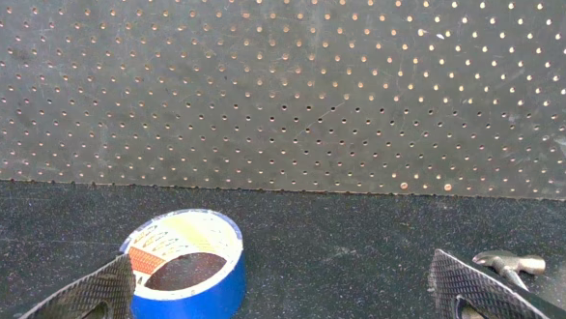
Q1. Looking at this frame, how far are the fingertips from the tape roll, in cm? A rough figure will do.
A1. 20

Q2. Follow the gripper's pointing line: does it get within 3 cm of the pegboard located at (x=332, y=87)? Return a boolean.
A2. false

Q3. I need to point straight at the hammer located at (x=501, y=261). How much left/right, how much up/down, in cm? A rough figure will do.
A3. right: 19, down: 14

